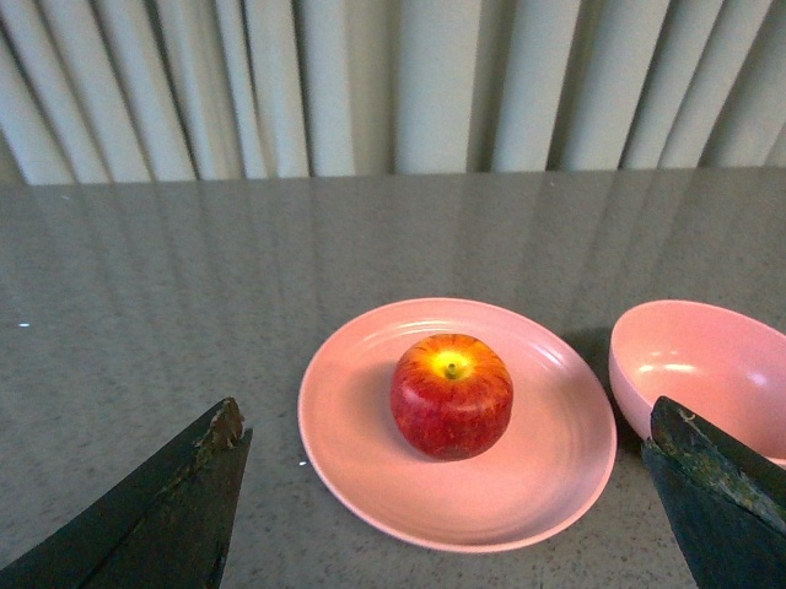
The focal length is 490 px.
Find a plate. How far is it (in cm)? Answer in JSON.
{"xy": [356, 454], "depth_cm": 29.7}
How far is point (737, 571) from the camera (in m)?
0.077
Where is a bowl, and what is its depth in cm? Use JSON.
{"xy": [701, 368], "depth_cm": 35.6}
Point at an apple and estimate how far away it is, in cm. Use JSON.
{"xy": [452, 396], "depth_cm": 25.8}
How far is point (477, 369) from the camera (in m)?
0.270
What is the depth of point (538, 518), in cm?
26.4
